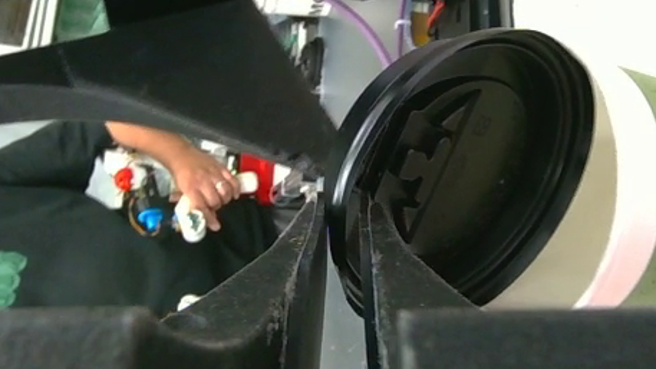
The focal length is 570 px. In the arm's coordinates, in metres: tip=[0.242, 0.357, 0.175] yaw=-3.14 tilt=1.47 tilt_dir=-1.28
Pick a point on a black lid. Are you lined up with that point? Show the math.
Black lid: at (468, 139)
Going straight down, the gripper lands at: (354, 211)
Error right in the picture ≈ 0.006 m
Error up in the picture ≈ 0.023 m
Picture right, in the arm's axes = (cos(yaw), sin(yaw)) = (cos(-3.14), sin(-3.14)) = (-1.000, -0.002)
Picture up, in the arm's axes = (-sin(yaw), cos(yaw)) = (0.002, -1.000)
Move = error right * picture right + error up * picture up = 0.006 * (-1.000, -0.002) + 0.023 * (0.002, -1.000) = (-0.006, -0.023) m
New position = tip + move = (0.242, 0.357) + (-0.006, -0.023) = (0.236, 0.334) m
Distance to move = sqrt((-0.006)^2 + (-0.023)^2) = 0.024 m
Lined up (within 0.02 m)? 0.024 >= 0.02, so no
